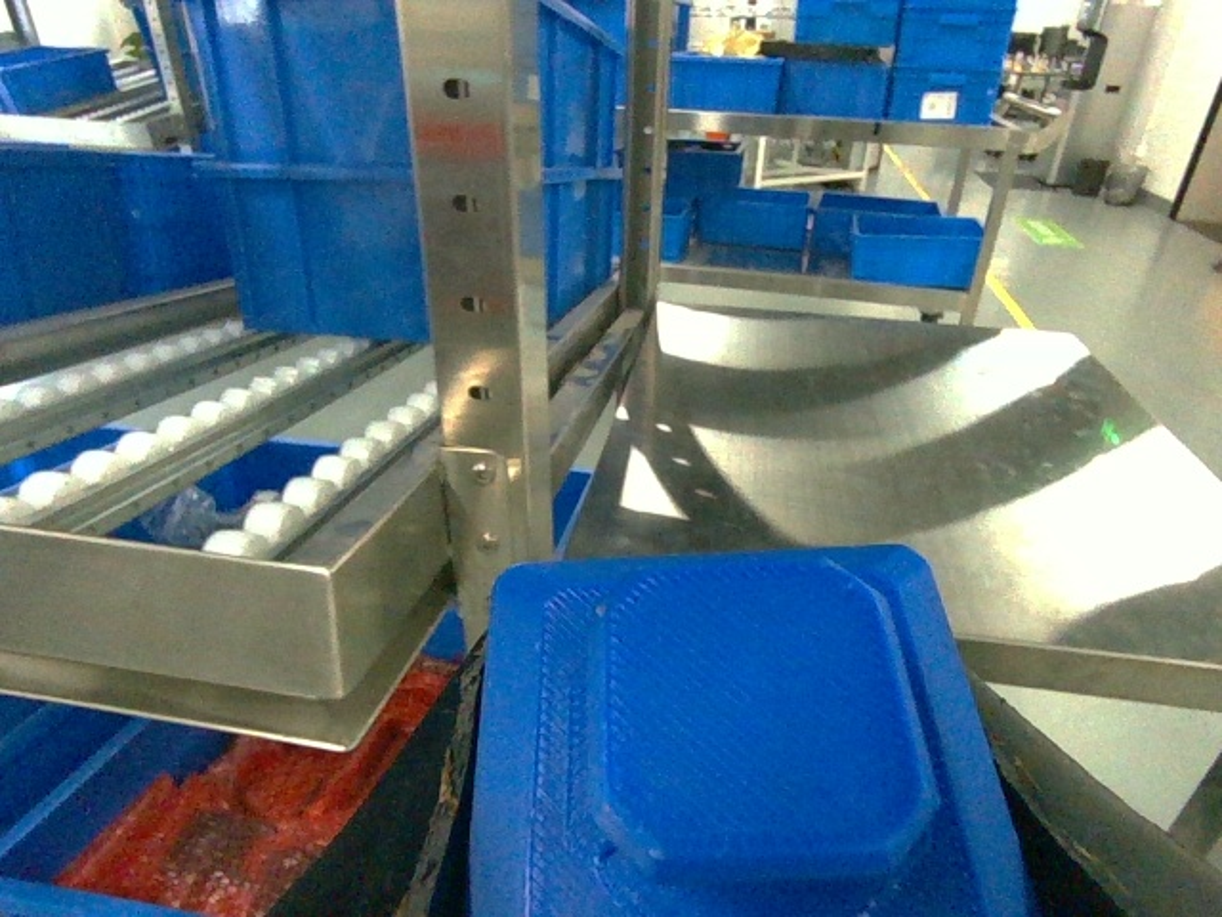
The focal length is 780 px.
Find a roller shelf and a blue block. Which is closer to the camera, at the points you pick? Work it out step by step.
Roller shelf: at (231, 619), depth ≈ 33.8 cm
Blue block: at (745, 747), depth ≈ 6.5 cm
Depths: 6.5 < 33.8
Answer: blue block
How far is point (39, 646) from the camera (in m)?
0.365
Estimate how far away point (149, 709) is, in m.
0.370
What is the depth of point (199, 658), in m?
0.350
